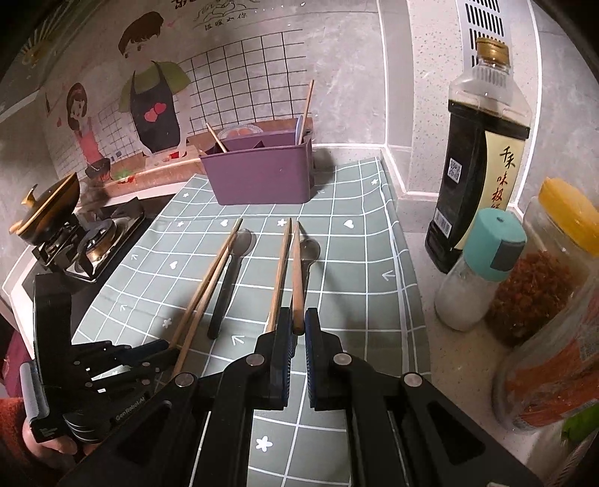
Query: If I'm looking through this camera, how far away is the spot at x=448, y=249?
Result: Around 0.222 m.
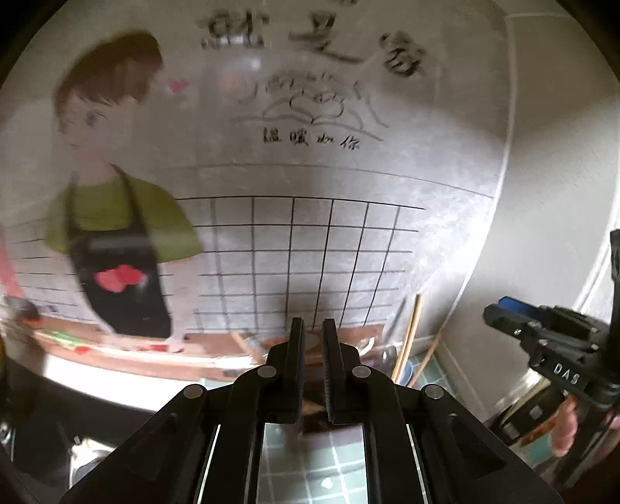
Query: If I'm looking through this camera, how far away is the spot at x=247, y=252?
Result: Around 0.255 m.
